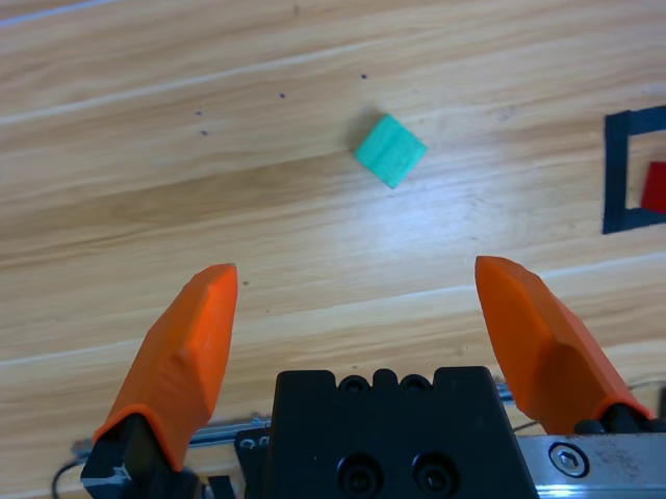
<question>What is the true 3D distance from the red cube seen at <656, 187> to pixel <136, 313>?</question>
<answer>47.6cm</answer>
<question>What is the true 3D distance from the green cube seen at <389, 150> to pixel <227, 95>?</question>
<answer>13.9cm</answer>
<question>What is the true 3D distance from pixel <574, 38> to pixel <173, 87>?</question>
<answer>31.7cm</answer>
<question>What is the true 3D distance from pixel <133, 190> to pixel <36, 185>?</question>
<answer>8.5cm</answer>
